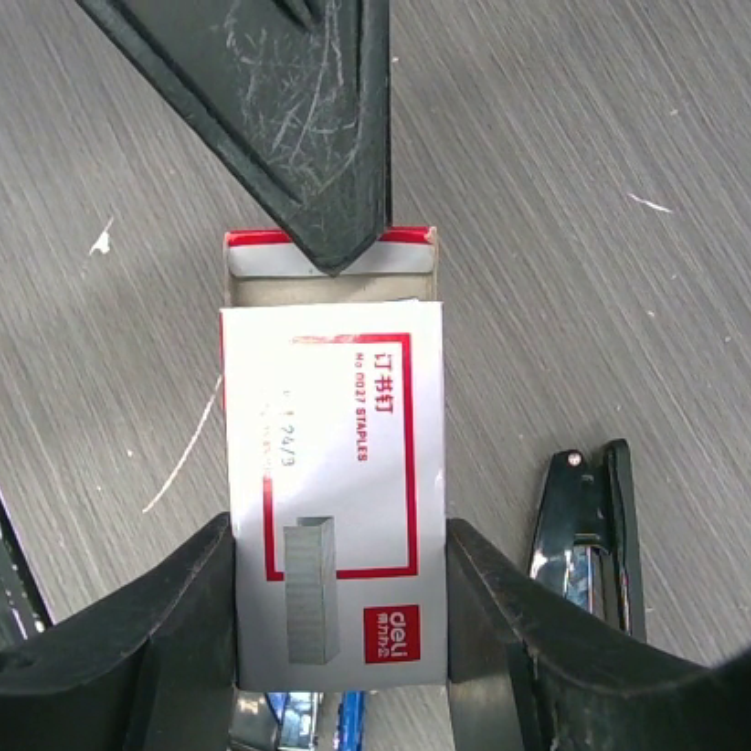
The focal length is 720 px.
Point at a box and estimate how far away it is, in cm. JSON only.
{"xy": [331, 384], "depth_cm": 12.4}
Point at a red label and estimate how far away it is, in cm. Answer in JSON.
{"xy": [391, 625], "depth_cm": 12.6}
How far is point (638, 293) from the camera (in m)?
0.377
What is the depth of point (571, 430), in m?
0.367
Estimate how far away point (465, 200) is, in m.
0.383
